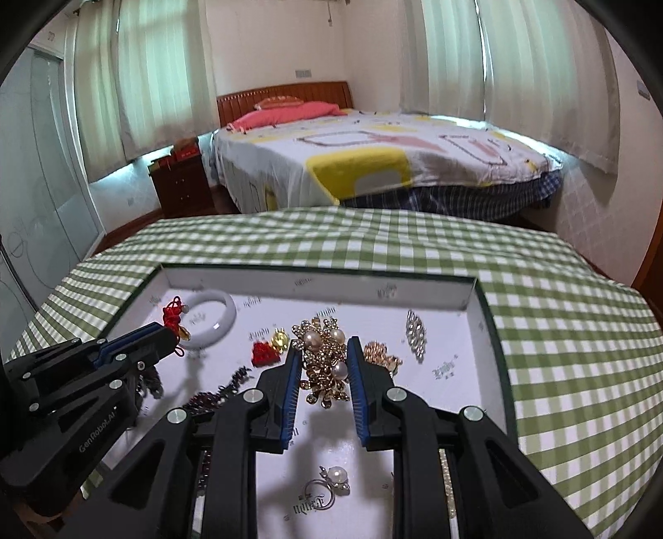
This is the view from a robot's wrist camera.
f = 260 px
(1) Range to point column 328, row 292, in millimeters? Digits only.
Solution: 220
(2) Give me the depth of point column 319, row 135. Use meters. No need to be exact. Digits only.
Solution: 0.64
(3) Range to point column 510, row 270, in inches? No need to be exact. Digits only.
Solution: 9
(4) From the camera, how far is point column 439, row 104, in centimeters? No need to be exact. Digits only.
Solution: 126
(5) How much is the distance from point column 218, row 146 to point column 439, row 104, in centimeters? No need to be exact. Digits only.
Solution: 157
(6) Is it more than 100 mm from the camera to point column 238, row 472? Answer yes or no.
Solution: no
